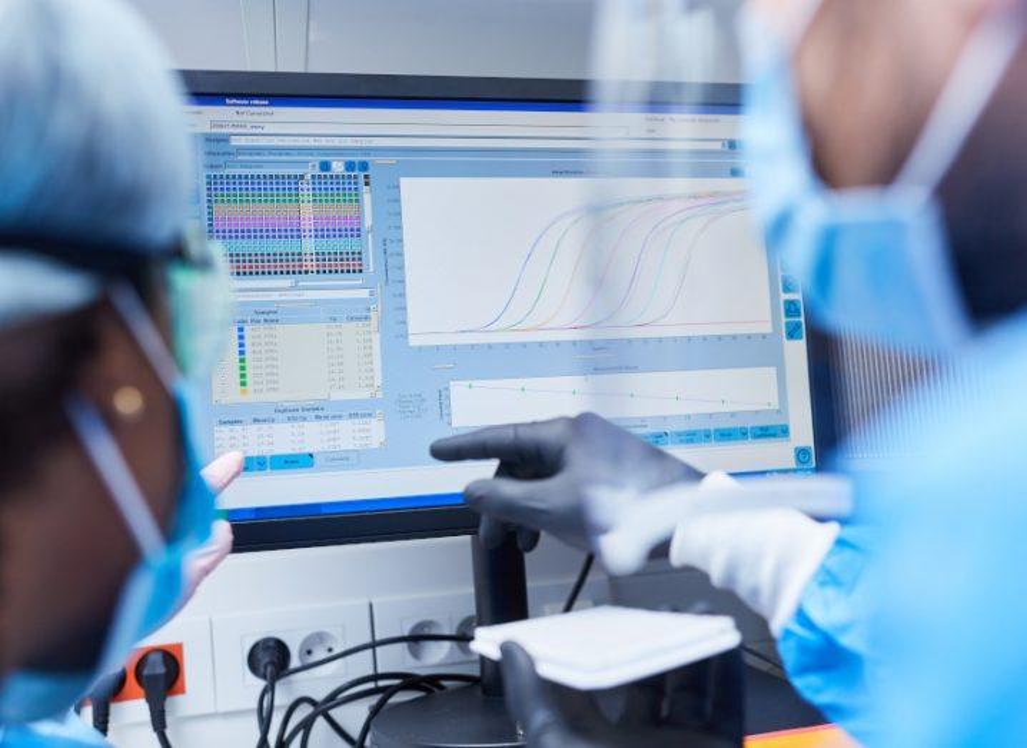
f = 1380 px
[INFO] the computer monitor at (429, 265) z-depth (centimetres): 102.5
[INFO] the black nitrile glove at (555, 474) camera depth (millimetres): 895
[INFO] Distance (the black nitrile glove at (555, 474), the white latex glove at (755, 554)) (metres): 0.154
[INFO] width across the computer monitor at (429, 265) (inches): 16.7
